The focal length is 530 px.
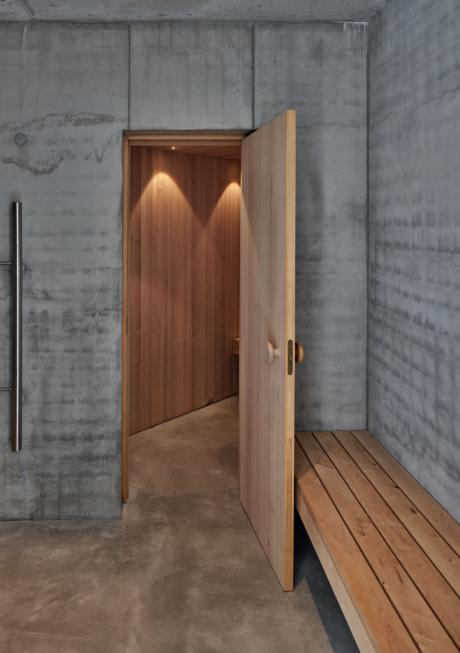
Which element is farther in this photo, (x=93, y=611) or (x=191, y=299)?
(x=191, y=299)

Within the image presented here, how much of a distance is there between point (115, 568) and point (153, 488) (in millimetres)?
866

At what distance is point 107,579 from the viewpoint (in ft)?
8.04

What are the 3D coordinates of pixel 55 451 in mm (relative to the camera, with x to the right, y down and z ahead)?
(-994, 715, 3012)

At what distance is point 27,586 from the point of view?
239cm

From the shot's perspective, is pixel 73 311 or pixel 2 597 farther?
pixel 73 311

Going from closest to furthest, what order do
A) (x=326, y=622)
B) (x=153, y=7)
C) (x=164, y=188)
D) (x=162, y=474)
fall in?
(x=326, y=622)
(x=153, y=7)
(x=162, y=474)
(x=164, y=188)

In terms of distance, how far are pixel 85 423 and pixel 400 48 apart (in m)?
2.55

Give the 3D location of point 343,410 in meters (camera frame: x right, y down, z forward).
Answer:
(0.67, 0.49, 3.10)

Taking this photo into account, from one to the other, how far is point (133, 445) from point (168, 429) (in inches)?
18.7

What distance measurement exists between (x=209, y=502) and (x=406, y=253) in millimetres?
1855

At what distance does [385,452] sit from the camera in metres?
2.76

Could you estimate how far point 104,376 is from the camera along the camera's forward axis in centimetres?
302

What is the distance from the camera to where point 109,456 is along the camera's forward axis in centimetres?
303

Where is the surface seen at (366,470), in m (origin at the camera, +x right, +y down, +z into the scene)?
(0.66, 0.69, 2.54)

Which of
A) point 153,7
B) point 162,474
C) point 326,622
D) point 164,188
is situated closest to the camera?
point 326,622

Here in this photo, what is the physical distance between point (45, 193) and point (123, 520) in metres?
1.89

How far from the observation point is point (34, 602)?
228cm

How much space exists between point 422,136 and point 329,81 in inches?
35.2

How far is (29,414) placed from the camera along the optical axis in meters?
3.00

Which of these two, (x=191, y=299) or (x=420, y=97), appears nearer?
(x=420, y=97)

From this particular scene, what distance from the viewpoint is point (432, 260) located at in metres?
2.23

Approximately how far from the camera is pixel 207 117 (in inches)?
115
